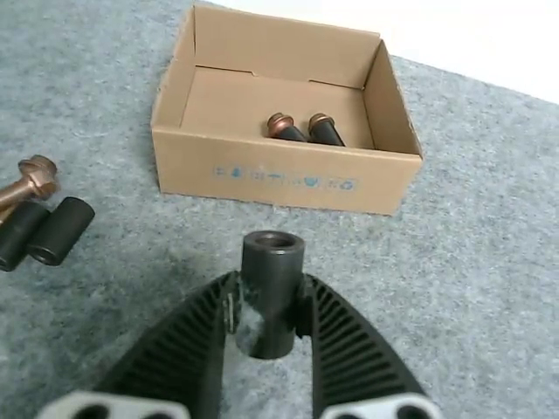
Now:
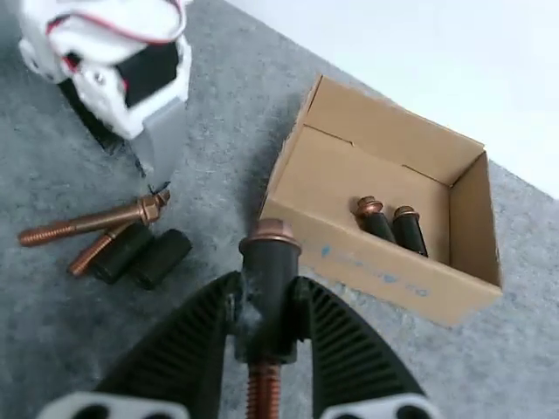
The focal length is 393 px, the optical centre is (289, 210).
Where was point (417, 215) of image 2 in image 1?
[330, 119]
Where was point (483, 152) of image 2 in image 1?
[380, 41]
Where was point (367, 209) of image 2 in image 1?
[277, 126]
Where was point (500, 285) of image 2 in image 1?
[419, 153]
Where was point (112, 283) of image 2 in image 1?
[11, 269]
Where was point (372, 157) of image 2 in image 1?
[277, 81]
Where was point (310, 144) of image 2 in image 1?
[208, 83]
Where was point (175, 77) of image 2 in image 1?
moved
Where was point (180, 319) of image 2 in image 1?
on the gripper
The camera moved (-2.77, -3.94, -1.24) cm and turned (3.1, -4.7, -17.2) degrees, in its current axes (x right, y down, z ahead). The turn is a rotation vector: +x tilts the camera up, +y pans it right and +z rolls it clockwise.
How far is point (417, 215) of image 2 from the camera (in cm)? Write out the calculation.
Same point in image 1: (330, 119)
Lens distortion: small
Without the rotation = (330, 119) rotated by (-3.1, 4.7, 17.2) degrees = (384, 161)
Shift in y = 161 − 215 = -54 px
Pixels from centre = 161 − 210 = -49 px
Depth = (focal length × move down − pixels from centre × move ahead) ÷ shift = (393 × (-3.94) − (-49) × (-1.24)) ÷ (-54) = (-1548.42 − 60.76) ÷ (-54) = -1609.18 ÷ (-54) = 29.8 cm
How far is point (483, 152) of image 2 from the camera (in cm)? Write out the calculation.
Same point in image 1: (380, 41)
Lens distortion: small
Without the rotation = (380, 41) rotated by (-3.1, 4.7, 17.2) degrees = (456, 100)
Shift in y = 100 − 152 = -52 px
Pixels from centre = 100 − 210 = -110 px
Depth = (focal length × move down − pixels from centre × move ahead) ÷ shift = (393 × (-3.94) − (-110) × (-1.24)) ÷ (-52) = (-1548.42 − 136.4) ÷ (-52) = -1684.82 ÷ (-52) = 32.4 cm
